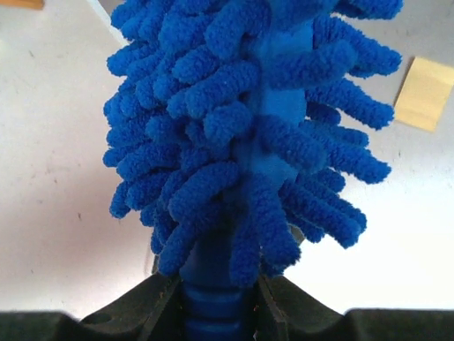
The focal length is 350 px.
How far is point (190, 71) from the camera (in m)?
0.085
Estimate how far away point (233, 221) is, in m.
0.096
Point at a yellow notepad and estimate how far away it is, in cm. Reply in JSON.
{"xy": [429, 81], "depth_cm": 39.5}
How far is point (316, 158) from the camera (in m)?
0.079
